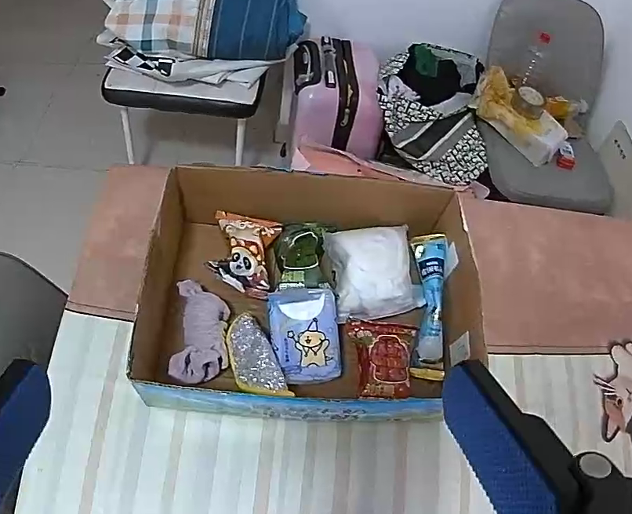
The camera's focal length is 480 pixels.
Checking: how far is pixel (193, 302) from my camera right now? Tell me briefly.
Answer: Roughly 50.5 centimetres.
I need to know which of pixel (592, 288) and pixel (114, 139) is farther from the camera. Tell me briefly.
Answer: The more distant is pixel (114, 139).
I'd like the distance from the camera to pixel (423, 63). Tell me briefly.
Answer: Depth: 126.2 centimetres.
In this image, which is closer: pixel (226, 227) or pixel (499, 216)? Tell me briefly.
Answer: Pixel (226, 227) is closer to the camera.
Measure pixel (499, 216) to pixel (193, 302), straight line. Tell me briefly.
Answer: Straight line: 46.4 centimetres.
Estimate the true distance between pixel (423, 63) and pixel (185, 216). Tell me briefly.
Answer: Just about 95.8 centimetres.
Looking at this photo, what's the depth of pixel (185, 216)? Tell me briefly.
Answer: Around 59.1 centimetres.
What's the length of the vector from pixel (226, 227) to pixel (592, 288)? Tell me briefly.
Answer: Around 54.6 centimetres, point to point.
